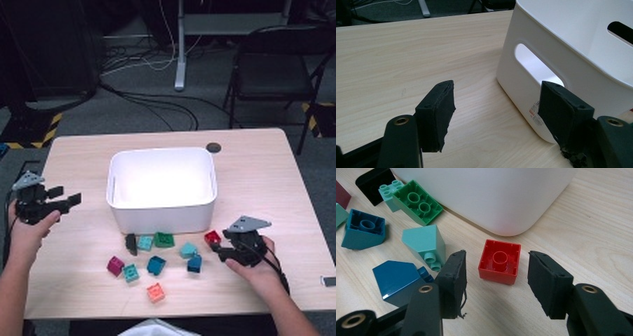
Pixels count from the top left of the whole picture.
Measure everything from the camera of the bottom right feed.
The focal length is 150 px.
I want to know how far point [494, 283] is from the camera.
Approx. 141mm
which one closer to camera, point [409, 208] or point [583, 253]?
Point [583, 253]
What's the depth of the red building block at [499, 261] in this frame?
Approx. 139mm
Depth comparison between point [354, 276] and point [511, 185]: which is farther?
Point [354, 276]
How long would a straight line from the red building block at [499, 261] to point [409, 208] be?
Approx. 129mm
